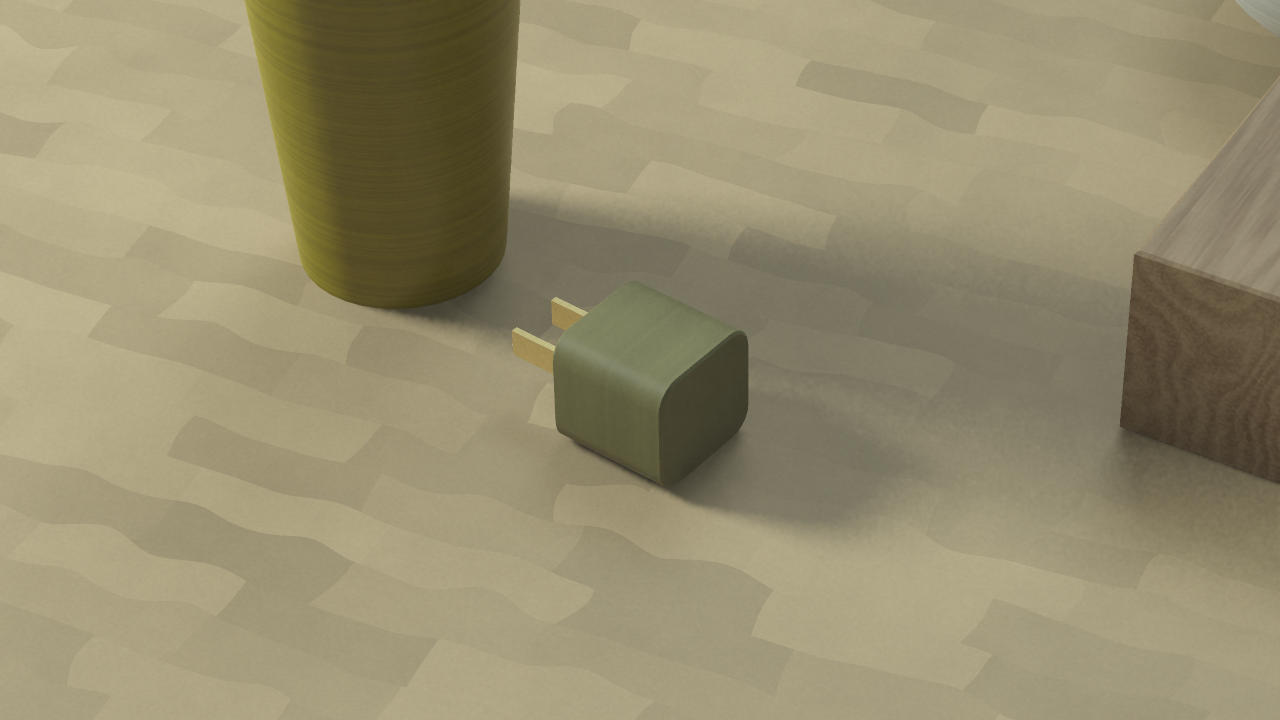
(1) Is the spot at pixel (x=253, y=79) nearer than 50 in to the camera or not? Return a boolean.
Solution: true
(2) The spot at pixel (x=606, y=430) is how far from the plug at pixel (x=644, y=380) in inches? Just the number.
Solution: 0.7
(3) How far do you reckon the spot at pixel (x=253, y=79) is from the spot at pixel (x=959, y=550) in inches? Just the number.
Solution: 9.0
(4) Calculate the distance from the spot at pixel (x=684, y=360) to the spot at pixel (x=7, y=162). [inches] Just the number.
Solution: 7.5
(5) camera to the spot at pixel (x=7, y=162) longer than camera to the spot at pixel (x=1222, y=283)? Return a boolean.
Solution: true
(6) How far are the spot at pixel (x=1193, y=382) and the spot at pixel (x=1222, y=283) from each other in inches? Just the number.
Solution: 1.1
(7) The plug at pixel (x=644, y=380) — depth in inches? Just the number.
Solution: 28.1
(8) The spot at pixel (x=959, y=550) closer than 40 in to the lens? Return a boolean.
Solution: true
